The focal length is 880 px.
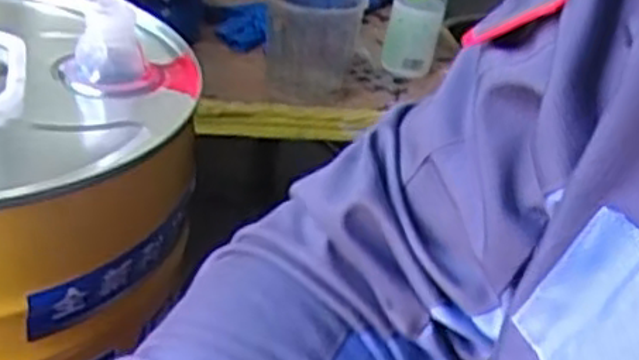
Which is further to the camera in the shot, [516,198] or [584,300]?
[516,198]

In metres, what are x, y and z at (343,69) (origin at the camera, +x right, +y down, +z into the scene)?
(0.026, -0.118, 0.938)

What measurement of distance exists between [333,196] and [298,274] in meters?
0.033

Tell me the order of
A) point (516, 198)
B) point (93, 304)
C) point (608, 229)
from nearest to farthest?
point (608, 229) → point (516, 198) → point (93, 304)

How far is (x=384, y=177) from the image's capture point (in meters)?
0.325

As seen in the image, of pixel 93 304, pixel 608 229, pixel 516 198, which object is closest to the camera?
pixel 608 229

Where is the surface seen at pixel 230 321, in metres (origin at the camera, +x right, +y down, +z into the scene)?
(-0.033, 0.052, 0.325)

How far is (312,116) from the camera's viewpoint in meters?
0.916

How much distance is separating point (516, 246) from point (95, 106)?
22.3cm

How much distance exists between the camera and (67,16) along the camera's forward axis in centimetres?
51.3

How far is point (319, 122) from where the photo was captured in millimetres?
917

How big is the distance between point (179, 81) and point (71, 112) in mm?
66

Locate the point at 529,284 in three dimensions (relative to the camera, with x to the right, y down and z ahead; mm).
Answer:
(64, 32, 268)

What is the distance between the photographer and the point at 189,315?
1.091 feet

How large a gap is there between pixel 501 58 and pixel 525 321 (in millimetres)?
89

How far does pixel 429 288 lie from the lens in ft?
1.061

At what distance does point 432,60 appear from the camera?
0.999 m

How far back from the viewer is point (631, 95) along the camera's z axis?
23.1 centimetres

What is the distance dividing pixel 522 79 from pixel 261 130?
2.129ft

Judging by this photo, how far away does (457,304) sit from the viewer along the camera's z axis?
0.323 metres

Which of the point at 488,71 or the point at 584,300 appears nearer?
the point at 584,300

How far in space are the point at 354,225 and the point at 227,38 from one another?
753 millimetres

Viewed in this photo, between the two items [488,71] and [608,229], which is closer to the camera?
[608,229]
